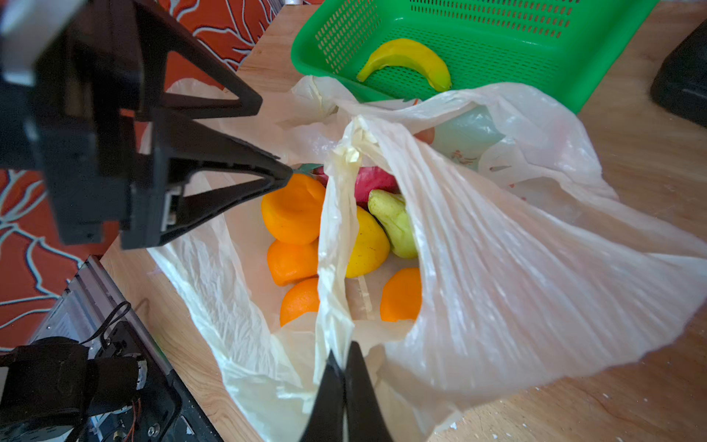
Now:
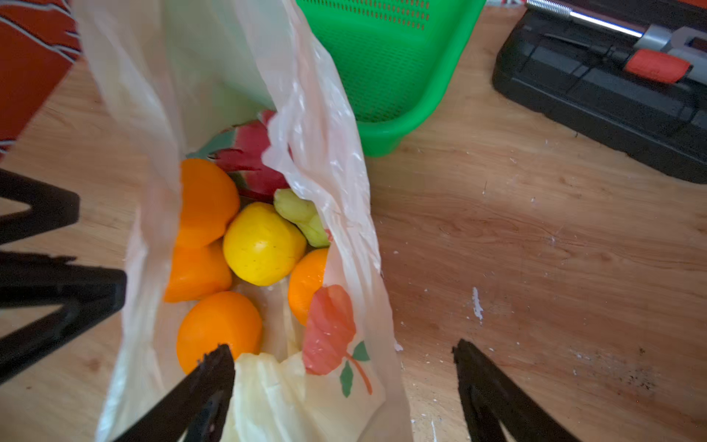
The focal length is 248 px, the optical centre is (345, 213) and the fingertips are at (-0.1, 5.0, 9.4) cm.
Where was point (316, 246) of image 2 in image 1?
[399, 255]
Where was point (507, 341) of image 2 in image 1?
[630, 394]
